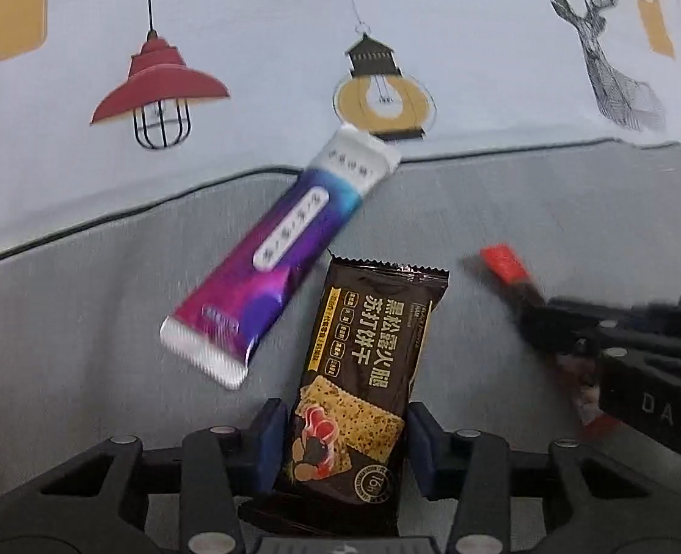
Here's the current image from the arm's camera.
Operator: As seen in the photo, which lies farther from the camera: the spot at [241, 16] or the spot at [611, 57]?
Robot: spot at [611, 57]
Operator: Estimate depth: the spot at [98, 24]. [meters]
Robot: 0.217
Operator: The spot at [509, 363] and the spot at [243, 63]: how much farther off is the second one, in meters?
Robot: 0.065
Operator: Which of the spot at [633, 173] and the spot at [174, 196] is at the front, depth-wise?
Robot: spot at [174, 196]
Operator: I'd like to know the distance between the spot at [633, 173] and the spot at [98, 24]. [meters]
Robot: 0.383
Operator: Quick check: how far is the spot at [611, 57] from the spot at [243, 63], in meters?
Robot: 0.338
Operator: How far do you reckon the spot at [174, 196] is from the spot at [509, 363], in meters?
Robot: 0.180
